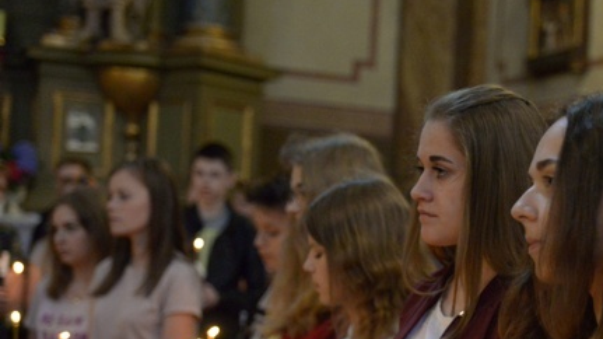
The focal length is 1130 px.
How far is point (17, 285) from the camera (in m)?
4.66
